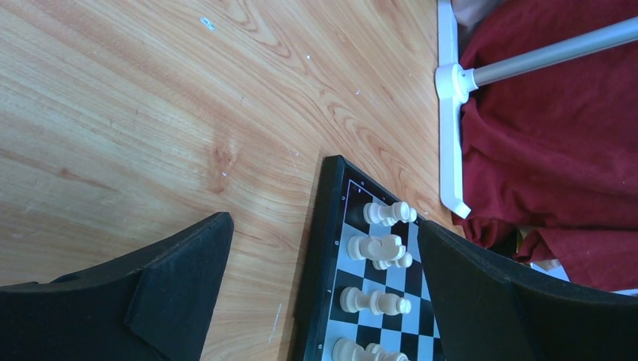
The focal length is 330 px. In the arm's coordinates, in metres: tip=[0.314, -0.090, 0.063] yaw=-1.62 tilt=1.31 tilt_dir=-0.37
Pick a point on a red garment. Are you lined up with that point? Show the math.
Red garment: at (550, 123)
Where the gripper would land if lowered vertically: (249, 232)
Offset right in the picture ≈ 0.367 m
Offset up in the picture ≈ 0.176 m
Picture right, in the arm's axes = (cos(yaw), sin(yaw)) = (cos(-1.62), sin(-1.62)) = (-0.049, -0.999)
Picture up, in the arm's axes = (-sin(yaw), cos(yaw)) = (0.999, -0.049)
Move = offset right × picture right + offset up × picture up = 0.367 × (-0.049, -0.999) + 0.176 × (0.999, -0.049) = (0.158, -0.375) m
Target = tip + move = (0.314, -0.090) + (0.158, -0.375) = (0.472, -0.465) m
Distance to move = √(0.158² + (-0.375)²) = 0.407 m
Lined up (within 0.02 m)? 0.407 ≥ 0.02, so no
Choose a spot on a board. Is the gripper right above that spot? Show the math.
Board: at (404, 332)
Where the gripper would land if lowered vertically: (249, 232)
Offset right in the picture ≈ 0.152 m
Offset up in the picture ≈ -0.066 m
Picture right, in the arm's axes = (cos(yaw), sin(yaw)) = (cos(-1.62), sin(-1.62)) = (-0.049, -0.999)
Picture up, in the arm's axes = (-sin(yaw), cos(yaw)) = (0.999, -0.049)
Move = offset right × picture right + offset up × picture up = 0.152 × (-0.049, -0.999) + (-0.066) × (0.999, -0.049) = (-0.073, -0.149) m
Target = tip + move = (0.314, -0.090) + (-0.073, -0.149) = (0.241, -0.239) m
Distance to move = √((-0.073)² + (-0.149)²) = 0.166 m
Lined up (within 0.02 m)? 0.166 ≥ 0.02, so no
